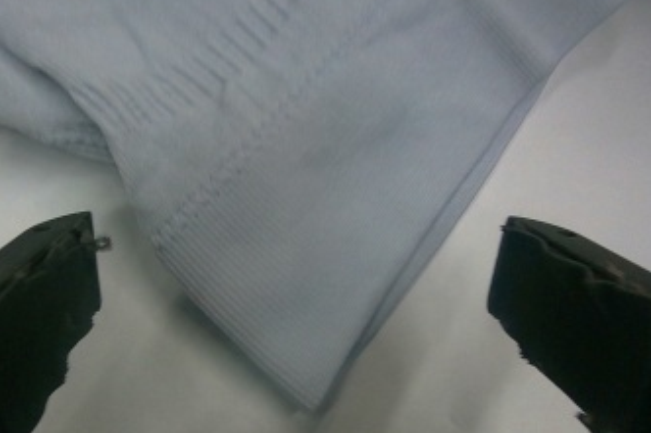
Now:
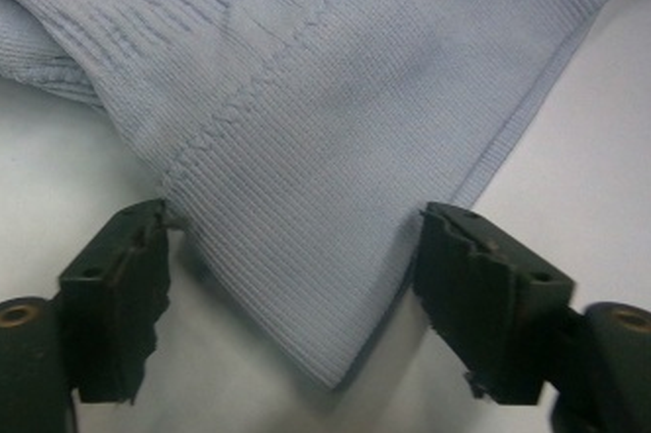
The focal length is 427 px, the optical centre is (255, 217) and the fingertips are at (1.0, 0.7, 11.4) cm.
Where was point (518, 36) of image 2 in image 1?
[476, 101]
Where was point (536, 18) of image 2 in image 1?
[492, 85]
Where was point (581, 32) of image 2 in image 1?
[533, 95]
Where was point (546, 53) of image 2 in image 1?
[502, 114]
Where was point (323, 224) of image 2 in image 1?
[303, 267]
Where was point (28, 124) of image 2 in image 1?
[46, 176]
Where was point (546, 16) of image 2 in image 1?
[500, 84]
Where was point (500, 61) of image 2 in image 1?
[461, 123]
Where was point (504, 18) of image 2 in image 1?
[464, 86]
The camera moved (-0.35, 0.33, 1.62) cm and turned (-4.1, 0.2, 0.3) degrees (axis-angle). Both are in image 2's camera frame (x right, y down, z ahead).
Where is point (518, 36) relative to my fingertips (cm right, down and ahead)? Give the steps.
Same point in image 1: (476, 101)
Lens distortion: small
With the camera's turn undone = (476, 101) rotated by (4.1, -0.2, -0.3) degrees = (478, 67)
Shift in x = 478 - 518 = -40 px
Pixels from centre = 478 - 255 = 223 px
Depth = (focal length · move right - pixels from centre · move ahead) / shift = (427 · (-0.35) - 223 · 1.62) / (-40) = (-149.45 - 361.26) / (-40) = -510.71 / (-40) = 12.8 cm
Right of the camera = (x - centre x) · depth / focal length = (518 - 255) · 12.8 / 427 = 7.9 cm
Down from the camera = (y - centre y) · depth / focal length = (36 - 217) · 12.8 / 427 = -5.4 cm
Offset = (right, down, depth) - fingertips = (7.9, -5.4, 12.8) - (1.0, 0.7, 11.4) = (6.9, -6.1, 1.4) cm
Between the fingers? no
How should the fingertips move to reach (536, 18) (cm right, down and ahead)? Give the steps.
Same point in image 1: (492, 85)
Lens distortion: small
With the camera's turn undone = (492, 85) rotated by (4.1, -0.2, -0.3) degrees = (495, 50)
Shift in x = 495 - 536 = -41 px
Pixels from centre = 495 - 255 = 240 px
Depth = (focal length · move right - pixels from centre · move ahead) / shift = (427 · (-0.35) - 240 · 1.62) / (-41) = (-149.45 - 388.8) / (-41) = -538.25 / (-41) = 13.1 cm
Right of the camera = (x - centre x) · depth / focal length = (536 - 255) · 13.1 / 427 = 8.6 cm
Down from the camera = (y - centre y) · depth / focal length = (18 - 217) · 13.1 / 427 = -6.1 cm
Offset = (right, down, depth) - fingertips = (8.6, -6.1, 13.1) - (1.0, 0.7, 11.4) = (7.6, -6.8, 1.7) cm
Between the fingers? no
